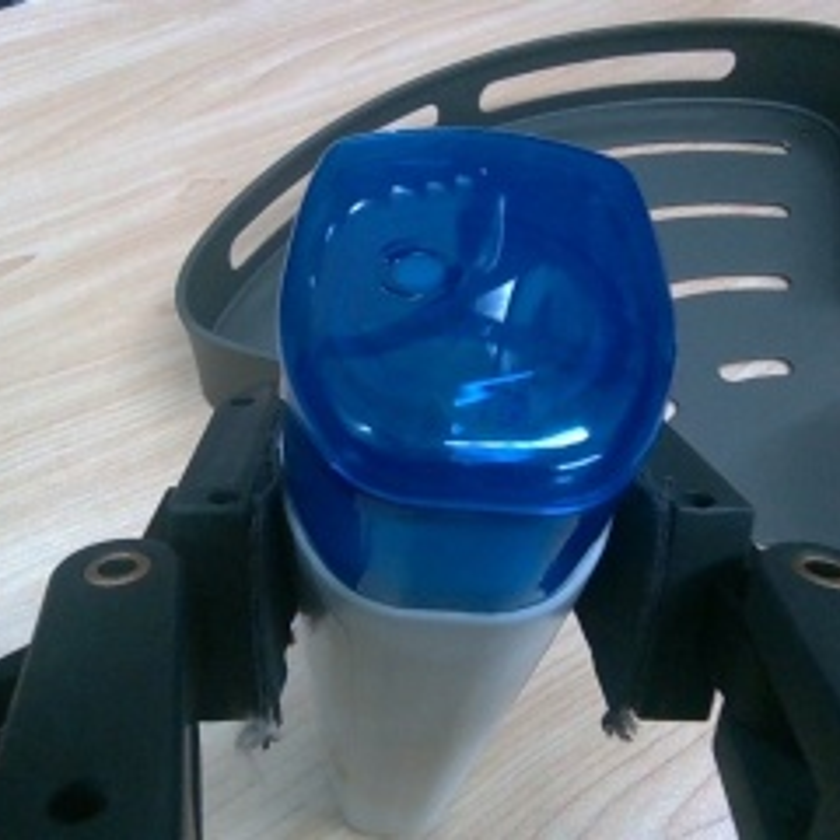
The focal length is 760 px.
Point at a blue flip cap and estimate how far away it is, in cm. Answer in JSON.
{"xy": [477, 341], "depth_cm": 7.4}
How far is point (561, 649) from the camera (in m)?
0.211
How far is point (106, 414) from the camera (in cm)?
26.0
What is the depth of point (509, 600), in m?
0.079
